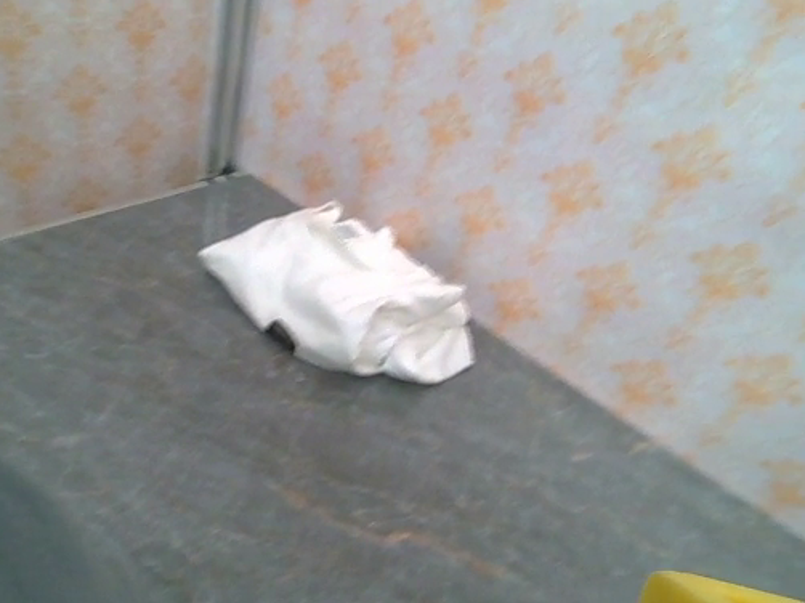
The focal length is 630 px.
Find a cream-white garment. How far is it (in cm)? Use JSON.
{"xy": [358, 308], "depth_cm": 52.3}
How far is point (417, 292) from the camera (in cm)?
54.2
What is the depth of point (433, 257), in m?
0.675
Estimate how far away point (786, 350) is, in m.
0.486
